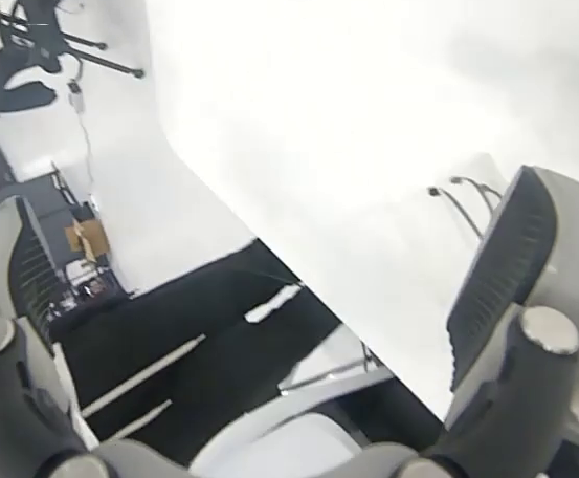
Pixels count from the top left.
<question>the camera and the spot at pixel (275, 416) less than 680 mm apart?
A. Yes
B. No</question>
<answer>A</answer>
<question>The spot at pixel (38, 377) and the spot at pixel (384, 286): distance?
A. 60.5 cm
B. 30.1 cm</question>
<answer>B</answer>
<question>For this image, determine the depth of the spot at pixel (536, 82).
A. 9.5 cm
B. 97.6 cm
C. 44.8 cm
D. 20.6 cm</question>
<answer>D</answer>
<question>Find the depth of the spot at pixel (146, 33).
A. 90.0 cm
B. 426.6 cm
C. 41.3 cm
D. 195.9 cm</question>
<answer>D</answer>
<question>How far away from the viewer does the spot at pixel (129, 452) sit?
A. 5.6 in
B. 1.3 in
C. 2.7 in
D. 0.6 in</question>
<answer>C</answer>
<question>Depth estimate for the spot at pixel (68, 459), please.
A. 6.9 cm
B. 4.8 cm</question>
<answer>A</answer>
